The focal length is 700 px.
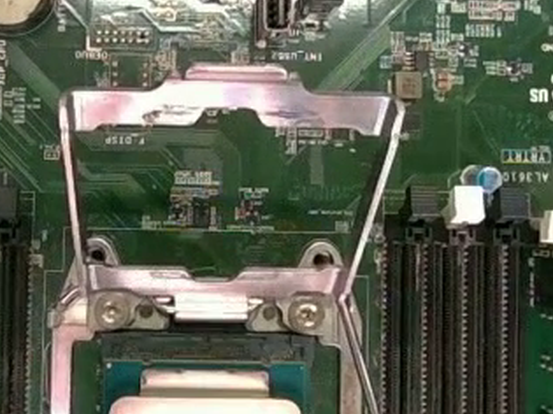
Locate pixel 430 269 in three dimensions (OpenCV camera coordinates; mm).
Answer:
(37, 15, 178)

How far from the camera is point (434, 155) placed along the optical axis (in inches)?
7.19

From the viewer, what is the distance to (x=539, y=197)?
0.614 ft

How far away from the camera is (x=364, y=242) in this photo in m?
0.179

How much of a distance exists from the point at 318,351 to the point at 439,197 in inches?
1.84

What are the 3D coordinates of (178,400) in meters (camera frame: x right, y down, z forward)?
(-0.021, 0.042, 0.151)

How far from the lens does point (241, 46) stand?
175 millimetres

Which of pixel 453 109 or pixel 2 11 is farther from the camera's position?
pixel 453 109

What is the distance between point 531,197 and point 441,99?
0.109 feet

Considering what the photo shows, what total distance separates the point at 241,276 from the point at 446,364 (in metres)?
0.054

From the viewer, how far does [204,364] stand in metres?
0.157

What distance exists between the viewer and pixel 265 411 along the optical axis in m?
0.152

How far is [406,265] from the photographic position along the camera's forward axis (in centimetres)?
17.8

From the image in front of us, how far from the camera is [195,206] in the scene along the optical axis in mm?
173

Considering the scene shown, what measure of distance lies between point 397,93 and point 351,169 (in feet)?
0.073

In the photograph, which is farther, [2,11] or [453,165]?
[453,165]

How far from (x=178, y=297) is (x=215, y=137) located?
0.040m

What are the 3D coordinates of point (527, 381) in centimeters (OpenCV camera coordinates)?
(5.9, 4.1, 18.0)

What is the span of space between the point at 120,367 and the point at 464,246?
0.283ft

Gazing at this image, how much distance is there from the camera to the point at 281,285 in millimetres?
171
